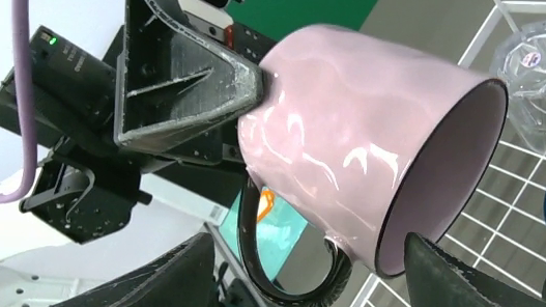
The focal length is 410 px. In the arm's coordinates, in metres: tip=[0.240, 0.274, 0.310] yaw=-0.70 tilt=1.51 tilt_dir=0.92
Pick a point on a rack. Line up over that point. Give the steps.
Rack: pixel (499, 234)
Where the gripper would land: (322, 248)
Error right in the picture ≈ -0.009 m (measured parallel to the ground, though from here the point appears right of the landing spot)
Error up in the picture ≈ 0.119 m
Picture right, in the arm's axes = (cos(yaw), sin(yaw)) = (cos(-0.70), sin(-0.70)) = (0.765, -0.644)
Picture up, in the arm's axes = (-sin(yaw), cos(yaw)) = (0.644, 0.765)
Move = error right × picture right + error up × picture up = -0.009 × (0.765, -0.644) + 0.119 × (0.644, 0.765) = (0.070, 0.097) m
New position = tip + move = (0.240, 0.274) + (0.070, 0.097) = (0.310, 0.371) m
Length of the move = √(0.070² + 0.097²) = 0.120 m
Lined up before the move (within 0.02 m)? 0.120 ≥ 0.02, so no
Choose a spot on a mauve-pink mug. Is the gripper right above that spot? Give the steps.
Mauve-pink mug: pixel (371, 133)
Where the gripper would land: (322, 248)
Error right in the picture ≈ 0.039 m
Error up in the picture ≈ 0.021 m
Picture right, in the arm's axes = (cos(yaw), sin(yaw)) = (cos(-0.70), sin(-0.70)) = (0.765, -0.644)
Picture up, in the arm's axes = (-sin(yaw), cos(yaw)) = (0.644, 0.765)
Move = error right × picture right + error up × picture up = 0.039 × (0.765, -0.644) + 0.021 × (0.644, 0.765) = (0.043, -0.009) m
New position = tip + move = (0.240, 0.274) + (0.043, -0.009) = (0.283, 0.265) m
Length of the move = √(0.043² + (-0.009)²) = 0.044 m
Lined up (within 0.02 m)? 0.044 ≥ 0.02, so no
